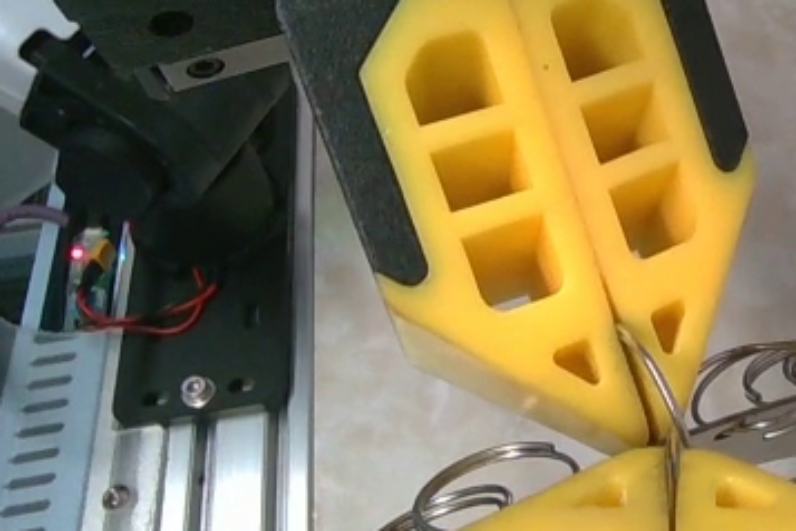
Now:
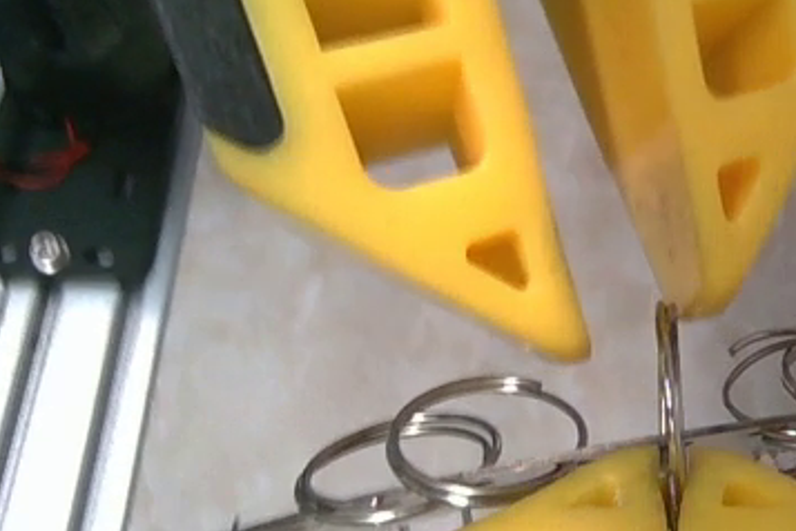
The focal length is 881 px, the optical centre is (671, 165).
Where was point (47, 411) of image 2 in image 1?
out of view
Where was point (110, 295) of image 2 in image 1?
[259, 421]
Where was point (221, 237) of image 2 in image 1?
[349, 346]
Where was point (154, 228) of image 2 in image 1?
[287, 350]
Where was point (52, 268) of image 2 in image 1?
[201, 401]
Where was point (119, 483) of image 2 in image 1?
out of view
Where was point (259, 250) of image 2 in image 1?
[386, 351]
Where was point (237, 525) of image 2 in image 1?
out of view
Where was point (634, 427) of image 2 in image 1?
hidden
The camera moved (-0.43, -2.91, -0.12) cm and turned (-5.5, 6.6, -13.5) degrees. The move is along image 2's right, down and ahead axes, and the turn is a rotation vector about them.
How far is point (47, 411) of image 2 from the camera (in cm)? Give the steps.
Match in image 1: out of view, so can't triangulate
Depth by eye ≈ 34.1 cm
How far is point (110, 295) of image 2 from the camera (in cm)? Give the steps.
Match in image 1: (259, 421)
Lens distortion: too large to triangulate
Depth by eye ≈ 36.7 cm
